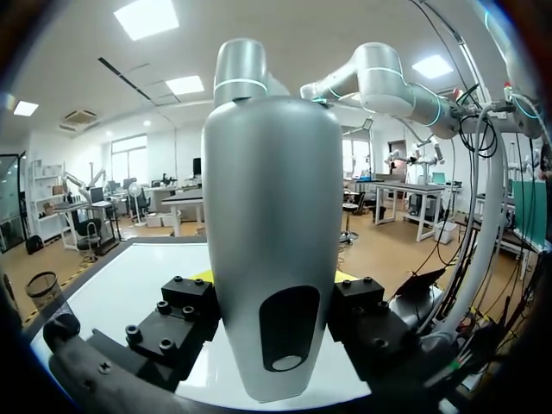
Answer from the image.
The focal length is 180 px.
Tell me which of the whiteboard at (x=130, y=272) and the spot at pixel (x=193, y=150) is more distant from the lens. The spot at pixel (x=193, y=150)
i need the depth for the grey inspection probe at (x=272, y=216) Roughly 0.06 meters
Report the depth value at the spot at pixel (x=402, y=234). Roughly 2.37 meters
